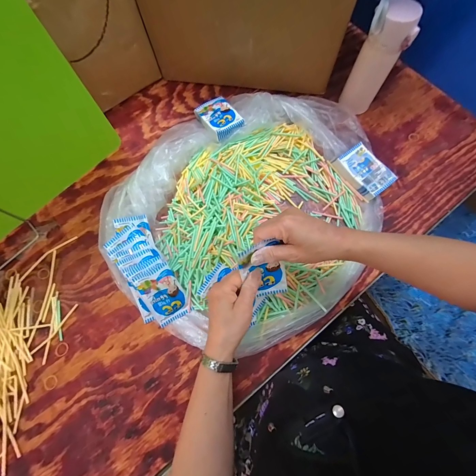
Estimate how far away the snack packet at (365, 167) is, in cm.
52.7
